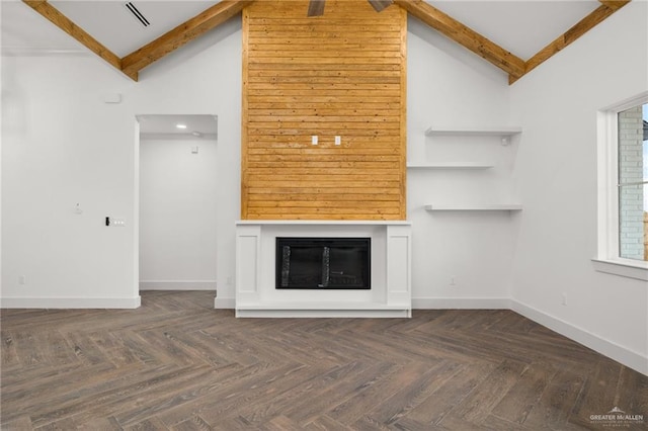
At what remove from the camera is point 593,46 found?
3.30m

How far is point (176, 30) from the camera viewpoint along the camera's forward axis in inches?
170

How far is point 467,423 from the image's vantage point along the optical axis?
6.90 ft

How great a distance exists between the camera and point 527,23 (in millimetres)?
3846

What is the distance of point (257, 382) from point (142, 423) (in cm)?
78

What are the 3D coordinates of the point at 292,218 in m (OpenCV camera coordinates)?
(-0.42, 0.03, 4.54)

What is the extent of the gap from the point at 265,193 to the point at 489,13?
3.41 meters

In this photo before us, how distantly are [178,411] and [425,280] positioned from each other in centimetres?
342

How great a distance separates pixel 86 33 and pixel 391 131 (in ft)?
12.1

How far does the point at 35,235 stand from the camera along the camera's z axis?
4652mm

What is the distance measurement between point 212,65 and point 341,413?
14.6ft

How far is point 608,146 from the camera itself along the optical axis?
329 centimetres

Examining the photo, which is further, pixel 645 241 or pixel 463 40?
pixel 463 40

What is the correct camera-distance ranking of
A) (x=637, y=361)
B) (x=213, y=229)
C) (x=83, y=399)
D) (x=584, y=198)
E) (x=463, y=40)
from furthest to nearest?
(x=213, y=229) → (x=463, y=40) → (x=584, y=198) → (x=637, y=361) → (x=83, y=399)

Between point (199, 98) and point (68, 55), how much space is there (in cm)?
183

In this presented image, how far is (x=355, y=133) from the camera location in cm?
455

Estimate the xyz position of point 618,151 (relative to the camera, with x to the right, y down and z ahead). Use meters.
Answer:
(2.78, -0.61, 3.27)

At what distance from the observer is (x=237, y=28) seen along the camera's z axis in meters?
4.71

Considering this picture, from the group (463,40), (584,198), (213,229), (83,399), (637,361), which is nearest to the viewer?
(83,399)

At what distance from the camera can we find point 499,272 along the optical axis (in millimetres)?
4699

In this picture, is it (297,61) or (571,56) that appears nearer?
(571,56)

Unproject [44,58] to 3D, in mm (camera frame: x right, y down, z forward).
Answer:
(-3751, -2110, 4625)
